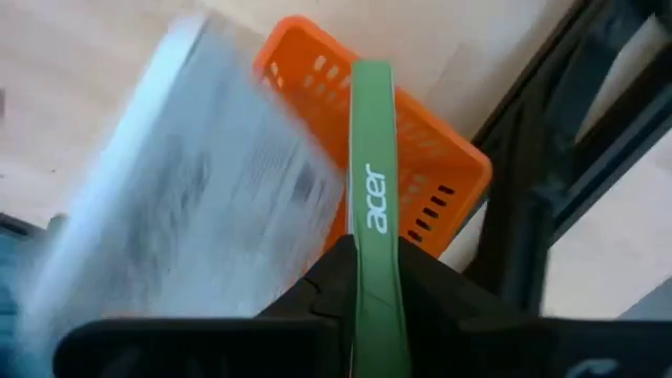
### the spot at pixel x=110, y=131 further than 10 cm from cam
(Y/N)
Y.

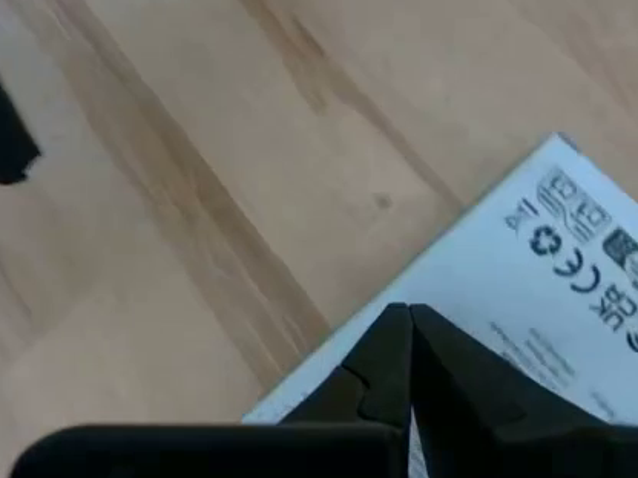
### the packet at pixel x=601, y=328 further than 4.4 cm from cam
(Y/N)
Y.

